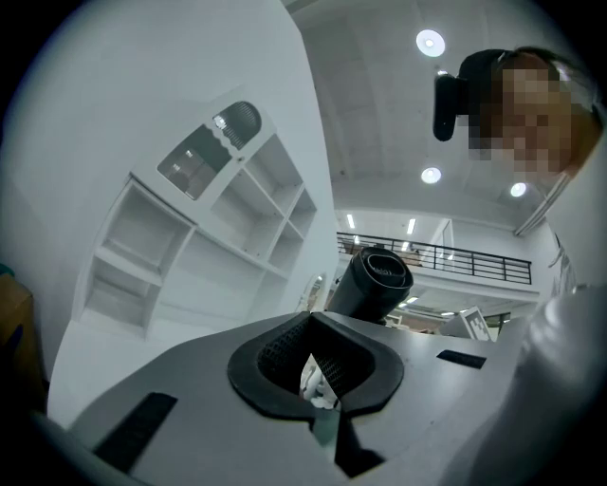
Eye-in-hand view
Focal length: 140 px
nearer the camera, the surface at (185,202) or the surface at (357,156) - the surface at (185,202)
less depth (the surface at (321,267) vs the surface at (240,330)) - the surface at (240,330)
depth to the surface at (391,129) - 123.6 in
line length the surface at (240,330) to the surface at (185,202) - 20.9 in
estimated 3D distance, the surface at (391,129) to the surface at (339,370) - 202.3 in
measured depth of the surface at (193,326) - 24.4 in
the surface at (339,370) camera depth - 2.9 in
